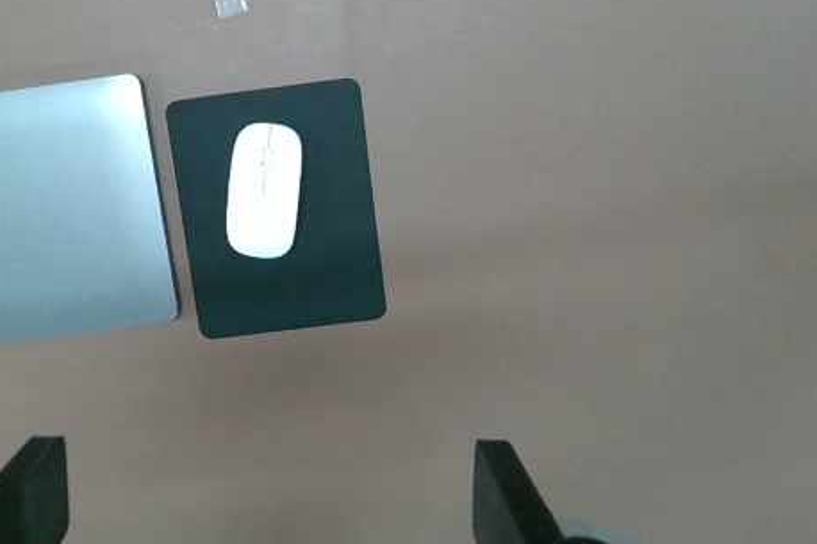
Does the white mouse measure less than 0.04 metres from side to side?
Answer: nope
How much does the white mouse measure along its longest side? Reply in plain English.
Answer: Taking its longest dimension, the white mouse measures about 0.113 metres.
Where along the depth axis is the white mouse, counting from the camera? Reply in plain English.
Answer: Relative to the camera, the white mouse sits at a depth of 0.571 metres.
